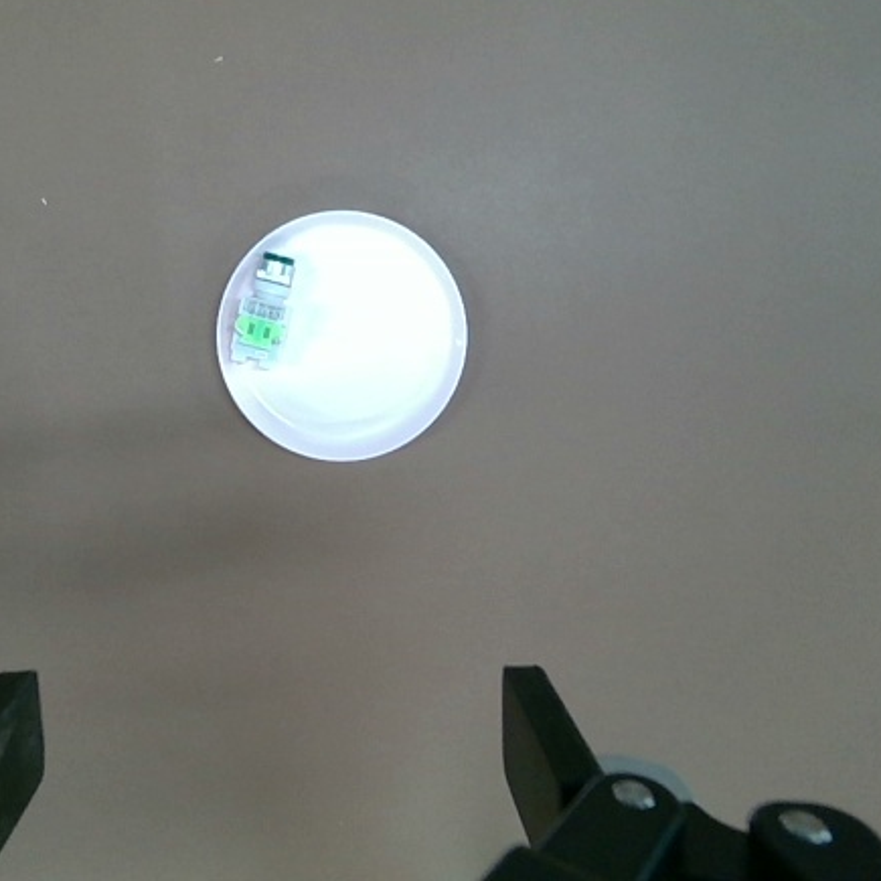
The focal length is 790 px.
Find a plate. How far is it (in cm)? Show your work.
Position in the image: (357, 369)
Opposite edges: (217, 336), (466, 336)
Size in pixels = 466 - 217 = 249 px
Physical size ≈ 18.5 cm
Distance from the camera = focal length × physical size / size in pixels = 790 × 18.5 / 249 = 58.7 cm
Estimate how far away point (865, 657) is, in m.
0.617
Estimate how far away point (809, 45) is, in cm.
55.9
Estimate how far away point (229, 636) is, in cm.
62.7
